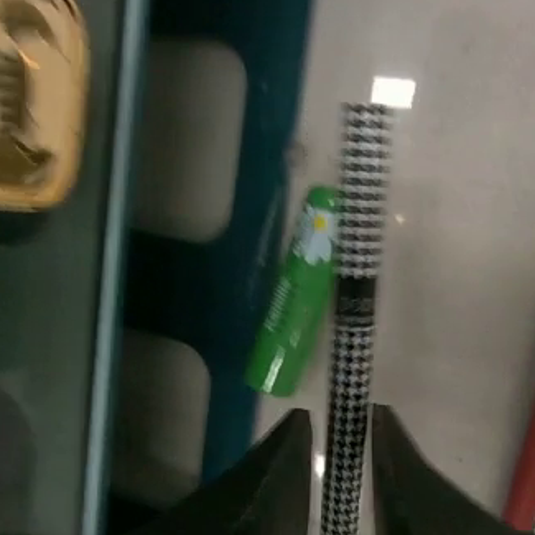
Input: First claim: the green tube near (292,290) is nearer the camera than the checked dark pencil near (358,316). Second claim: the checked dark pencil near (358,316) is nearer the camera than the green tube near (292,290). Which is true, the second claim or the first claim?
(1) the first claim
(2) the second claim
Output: (2) the second claim
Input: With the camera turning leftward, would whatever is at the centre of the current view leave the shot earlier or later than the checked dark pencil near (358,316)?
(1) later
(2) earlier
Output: (1) later
